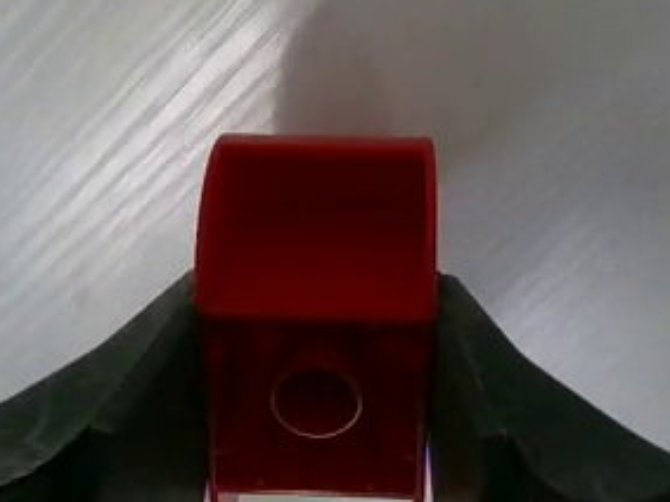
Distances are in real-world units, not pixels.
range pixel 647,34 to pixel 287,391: 8.3 centimetres.
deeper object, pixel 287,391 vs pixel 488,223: Pixel 488,223.
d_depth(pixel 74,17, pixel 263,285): 3.7 centimetres.
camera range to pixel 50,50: 16.5 centimetres.
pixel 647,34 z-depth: 15.1 centimetres.
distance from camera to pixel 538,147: 16.3 centimetres.
